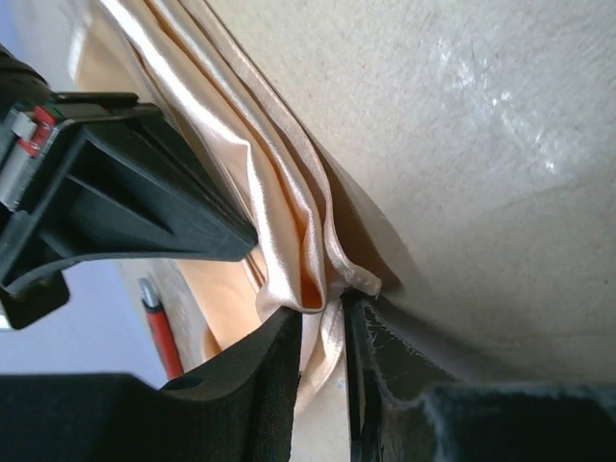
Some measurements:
the cloth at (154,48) distance from lens (cm) = 16.7
the cloth horizontal side vs hand = left
